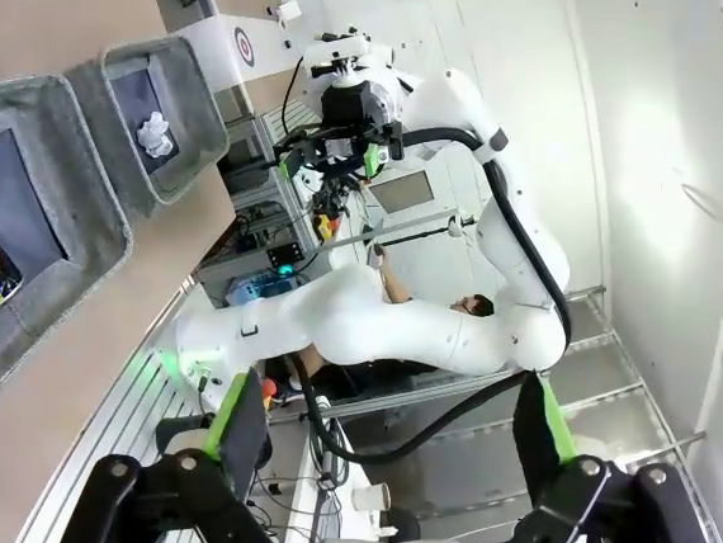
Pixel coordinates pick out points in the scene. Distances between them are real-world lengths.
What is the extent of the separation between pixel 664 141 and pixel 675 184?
0.252 metres

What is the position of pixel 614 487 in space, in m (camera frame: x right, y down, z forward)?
(0.061, 0.052, 0.090)

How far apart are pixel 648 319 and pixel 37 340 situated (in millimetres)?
3471

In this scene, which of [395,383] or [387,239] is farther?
[387,239]

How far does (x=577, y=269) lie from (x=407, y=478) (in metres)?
2.235

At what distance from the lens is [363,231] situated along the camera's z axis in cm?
268.4

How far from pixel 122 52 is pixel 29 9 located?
0.154m

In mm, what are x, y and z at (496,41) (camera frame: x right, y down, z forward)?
(947, -1621, 2875)

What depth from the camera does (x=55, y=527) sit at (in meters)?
0.445

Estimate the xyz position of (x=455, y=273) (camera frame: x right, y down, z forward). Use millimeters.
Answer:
(785, 16, 3777)

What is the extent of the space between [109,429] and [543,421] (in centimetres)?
69.7

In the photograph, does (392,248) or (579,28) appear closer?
(579,28)

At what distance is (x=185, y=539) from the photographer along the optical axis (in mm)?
679

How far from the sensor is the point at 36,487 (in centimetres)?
32.5

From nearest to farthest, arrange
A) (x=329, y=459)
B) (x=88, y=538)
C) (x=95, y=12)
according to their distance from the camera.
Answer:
(x=88, y=538)
(x=95, y=12)
(x=329, y=459)

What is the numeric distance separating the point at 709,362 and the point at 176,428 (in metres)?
2.706

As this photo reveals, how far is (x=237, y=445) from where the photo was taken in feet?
0.374

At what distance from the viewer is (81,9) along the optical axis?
20.01 inches

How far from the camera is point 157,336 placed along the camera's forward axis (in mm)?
798

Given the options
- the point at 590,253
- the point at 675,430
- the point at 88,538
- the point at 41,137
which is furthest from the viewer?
the point at 590,253

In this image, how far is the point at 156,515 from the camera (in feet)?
0.292

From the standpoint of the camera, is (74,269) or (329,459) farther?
(329,459)

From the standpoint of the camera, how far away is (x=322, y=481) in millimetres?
1049
